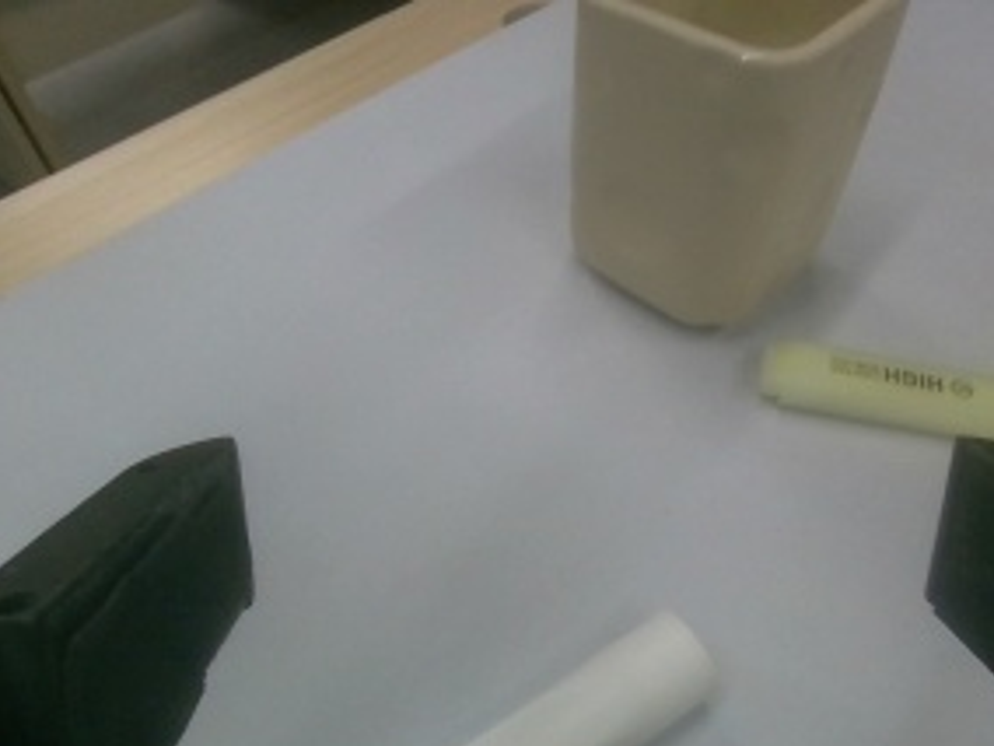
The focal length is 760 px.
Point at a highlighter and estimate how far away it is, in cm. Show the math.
Pixel: (957, 404)
Endpoints: (952, 436), (965, 371)
Apparent span = √((965 − 952)² + (436 − 371)²) = 66 px
Physical span ≈ 2.3 cm
Distance from the camera = focal length × physical span ÷ apparent span = 760 × 2.3 ÷ 66 = 26.5 cm
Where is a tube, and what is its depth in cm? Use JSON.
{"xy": [558, 737], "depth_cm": 18.9}
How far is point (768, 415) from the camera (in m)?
0.263
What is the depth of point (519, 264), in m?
0.311
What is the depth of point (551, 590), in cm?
22.5
